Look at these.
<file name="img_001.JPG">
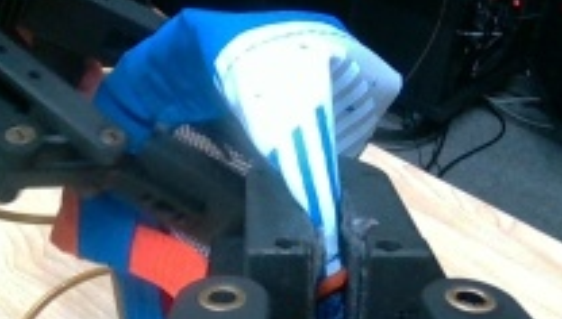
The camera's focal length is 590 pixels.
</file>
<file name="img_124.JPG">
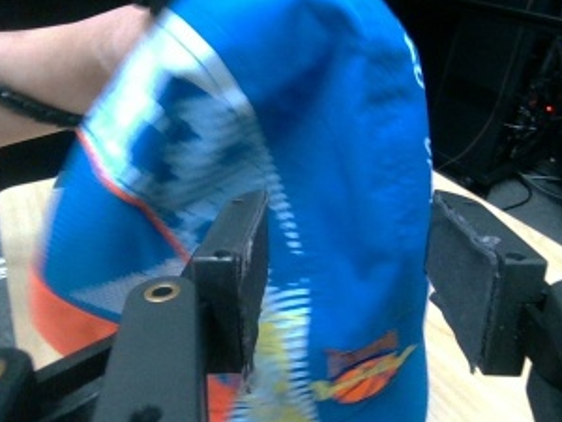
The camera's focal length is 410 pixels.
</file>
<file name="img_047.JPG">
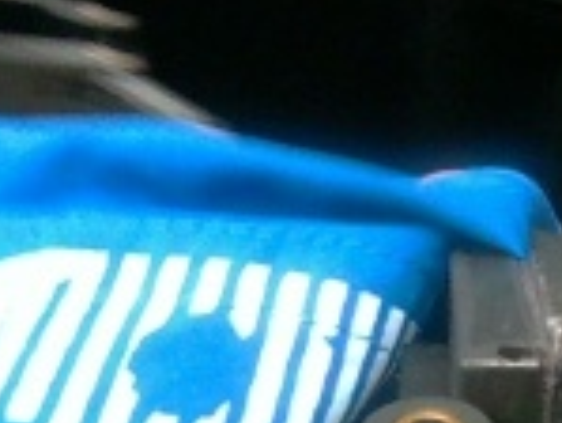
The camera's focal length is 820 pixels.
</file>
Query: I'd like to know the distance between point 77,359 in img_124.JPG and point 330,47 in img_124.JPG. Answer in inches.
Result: 4.2
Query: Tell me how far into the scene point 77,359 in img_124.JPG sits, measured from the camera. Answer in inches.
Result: 2.7
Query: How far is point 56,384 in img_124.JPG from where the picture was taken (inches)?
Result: 2.5
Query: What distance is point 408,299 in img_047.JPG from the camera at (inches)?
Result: 4.3
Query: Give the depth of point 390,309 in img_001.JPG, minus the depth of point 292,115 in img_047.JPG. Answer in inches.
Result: -60.1
